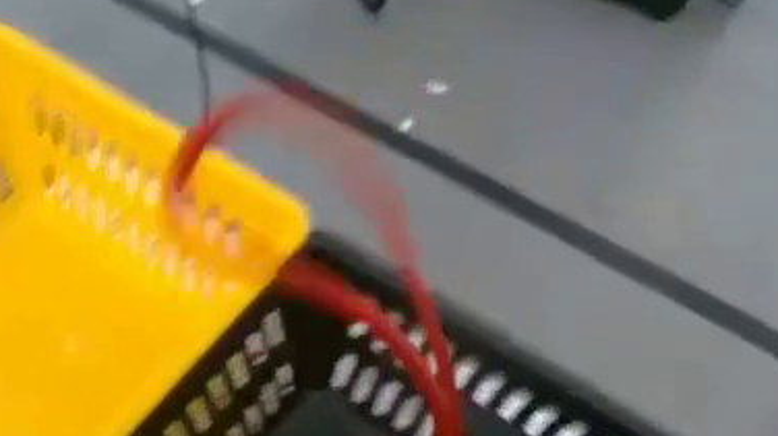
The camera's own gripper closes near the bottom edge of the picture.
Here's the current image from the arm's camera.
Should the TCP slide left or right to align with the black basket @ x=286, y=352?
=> Left.
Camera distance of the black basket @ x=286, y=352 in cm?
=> 17.4 cm.
